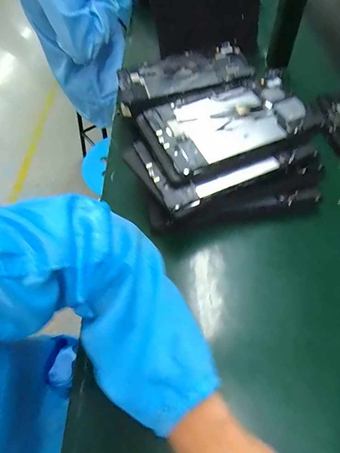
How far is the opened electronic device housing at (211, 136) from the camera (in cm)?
45.3
